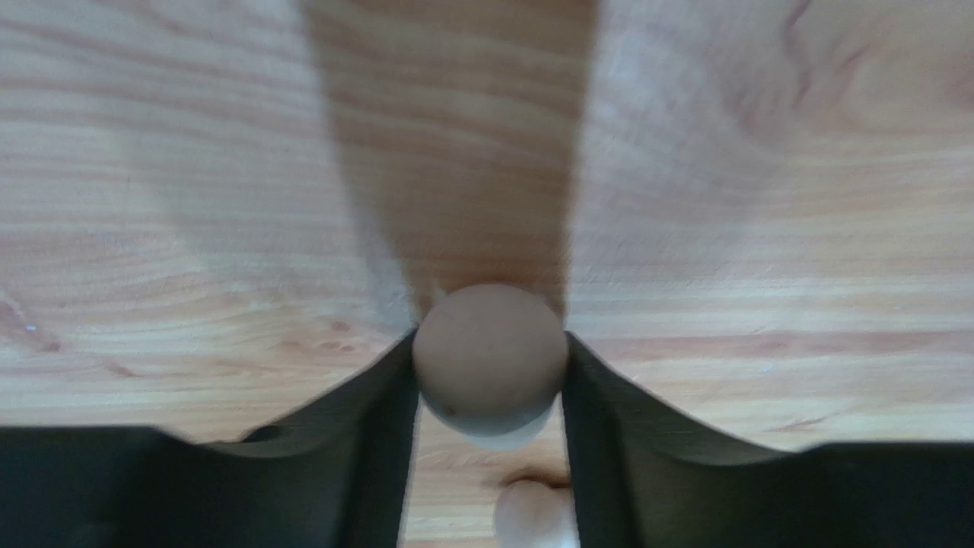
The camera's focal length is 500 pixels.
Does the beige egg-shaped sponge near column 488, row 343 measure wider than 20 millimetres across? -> Yes
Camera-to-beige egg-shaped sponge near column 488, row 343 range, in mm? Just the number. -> 116
